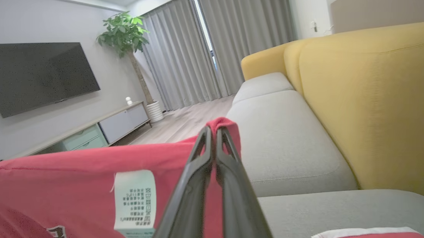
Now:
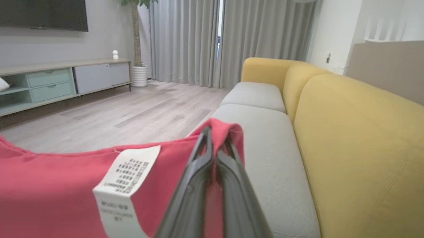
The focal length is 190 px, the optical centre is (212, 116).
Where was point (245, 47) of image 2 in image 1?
[238, 50]
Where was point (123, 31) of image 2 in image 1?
[129, 79]
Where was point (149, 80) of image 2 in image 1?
[164, 113]
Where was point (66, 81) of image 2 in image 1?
[96, 136]
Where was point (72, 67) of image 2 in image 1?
[97, 123]
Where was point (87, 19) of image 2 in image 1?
[97, 80]
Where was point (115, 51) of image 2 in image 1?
[127, 97]
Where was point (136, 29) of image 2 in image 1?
[139, 72]
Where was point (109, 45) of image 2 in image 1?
[121, 94]
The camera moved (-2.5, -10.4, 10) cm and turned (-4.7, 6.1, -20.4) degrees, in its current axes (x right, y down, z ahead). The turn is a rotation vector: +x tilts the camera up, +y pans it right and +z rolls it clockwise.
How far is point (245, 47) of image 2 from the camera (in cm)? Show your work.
Same point in image 1: (238, 50)
Lens distortion: small
Without the rotation = (238, 50) rotated by (4.7, -6.1, 20.4) degrees = (243, 43)
Shift in y = 43 - 47 = -4 px, too small to triangulate
Depth by eye ~ 334.7 cm
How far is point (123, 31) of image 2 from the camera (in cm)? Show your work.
Same point in image 1: (129, 79)
Lens distortion: small
Without the rotation = (129, 79) rotated by (4.7, -6.1, 20.4) degrees = (124, 28)
Shift in y = 28 - 31 = -3 px, too small to triangulate
Depth by eye ~ 311.4 cm
